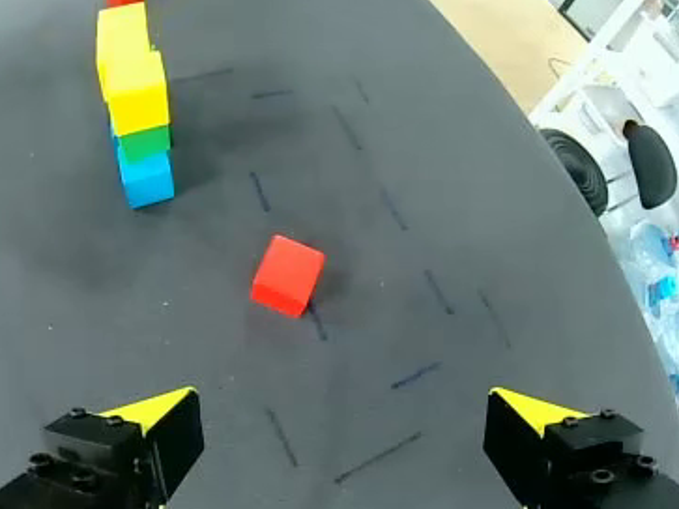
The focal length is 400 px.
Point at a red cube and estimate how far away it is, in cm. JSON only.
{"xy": [285, 279], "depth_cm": 20.2}
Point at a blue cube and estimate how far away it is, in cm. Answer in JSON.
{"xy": [148, 184], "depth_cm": 20.8}
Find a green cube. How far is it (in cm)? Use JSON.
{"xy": [144, 143], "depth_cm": 18.6}
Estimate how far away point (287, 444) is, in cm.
19.3
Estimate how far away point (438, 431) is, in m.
0.219
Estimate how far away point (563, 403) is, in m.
0.250
